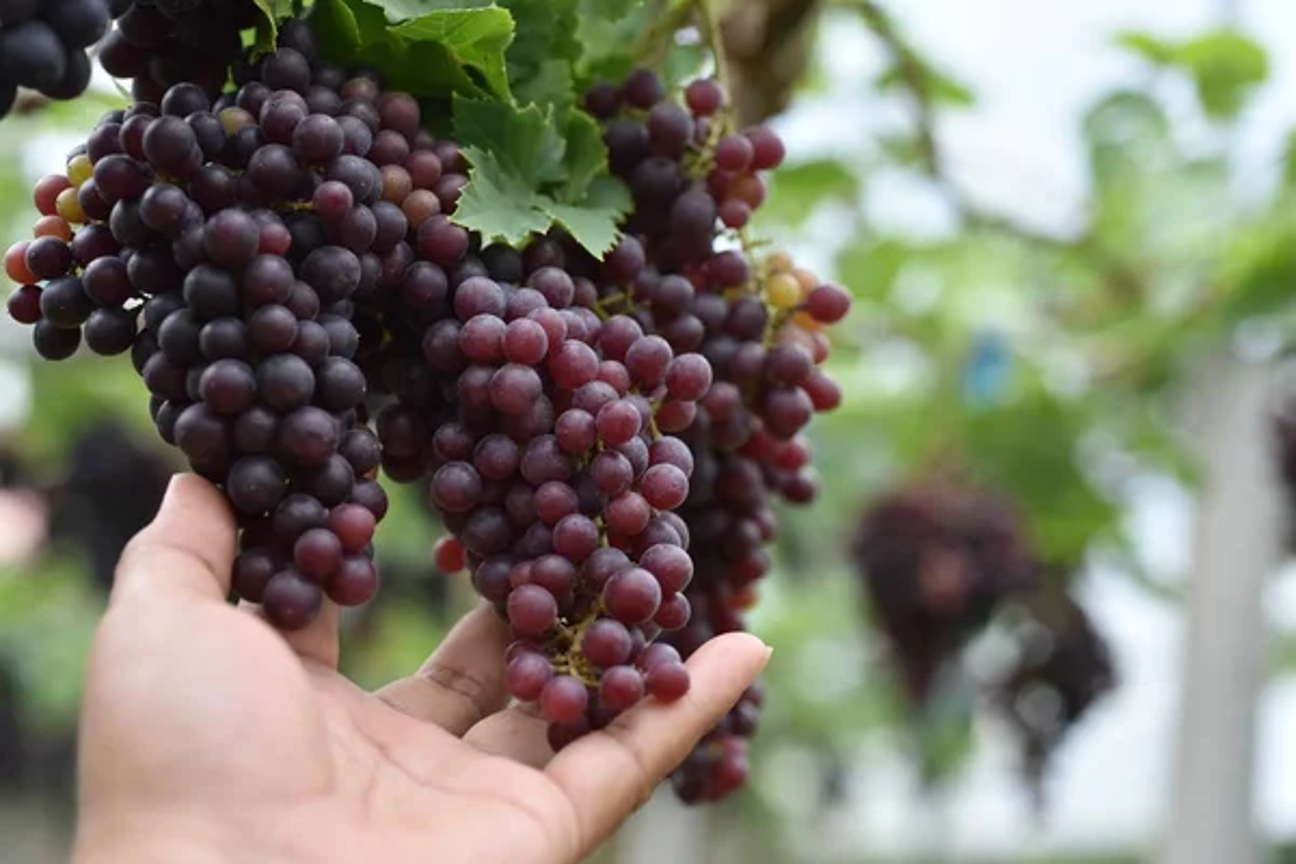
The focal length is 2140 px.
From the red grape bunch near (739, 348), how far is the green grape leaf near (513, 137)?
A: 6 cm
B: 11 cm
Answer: B
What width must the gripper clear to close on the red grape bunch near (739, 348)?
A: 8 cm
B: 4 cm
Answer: A
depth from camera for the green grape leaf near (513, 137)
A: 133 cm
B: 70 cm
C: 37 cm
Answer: B
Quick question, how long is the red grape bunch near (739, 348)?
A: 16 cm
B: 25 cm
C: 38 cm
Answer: B
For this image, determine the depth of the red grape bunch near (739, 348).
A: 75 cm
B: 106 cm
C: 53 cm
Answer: A
